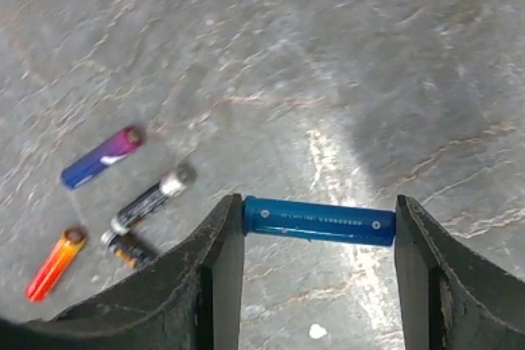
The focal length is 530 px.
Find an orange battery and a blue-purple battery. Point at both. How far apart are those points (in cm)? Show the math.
Orange battery: at (72, 241), depth ≈ 24.1 cm
Blue-purple battery: at (125, 140), depth ≈ 22.1 cm
Gap in the image plane ≈ 5.7 cm
Depth gap = 24.1 − 22.1 = 2.0 cm
Straight-line distance = √(gap in the image plane² + depth gap²) = √(5.7² + 2.0²) = 6.0 cm
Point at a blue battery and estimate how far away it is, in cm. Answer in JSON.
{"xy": [333, 222], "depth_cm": 14.8}
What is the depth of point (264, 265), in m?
0.223
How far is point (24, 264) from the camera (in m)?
0.263
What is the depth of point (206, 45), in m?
0.214
